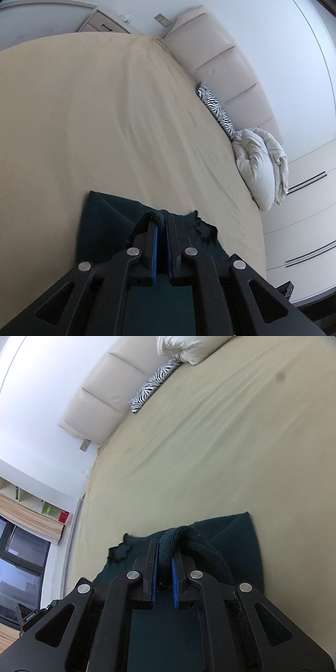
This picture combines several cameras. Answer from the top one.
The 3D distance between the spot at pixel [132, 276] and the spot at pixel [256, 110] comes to 172.4 centimetres.
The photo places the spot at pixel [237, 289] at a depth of 4.9 centimetres.
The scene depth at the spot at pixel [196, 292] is 5.1 centimetres.
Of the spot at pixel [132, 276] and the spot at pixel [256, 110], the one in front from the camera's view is the spot at pixel [132, 276].
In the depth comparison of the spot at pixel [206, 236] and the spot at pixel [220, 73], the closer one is the spot at pixel [206, 236].
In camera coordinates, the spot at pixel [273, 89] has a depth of 125.6 centimetres.
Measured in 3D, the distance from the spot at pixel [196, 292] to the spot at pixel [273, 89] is 188.1 centimetres.
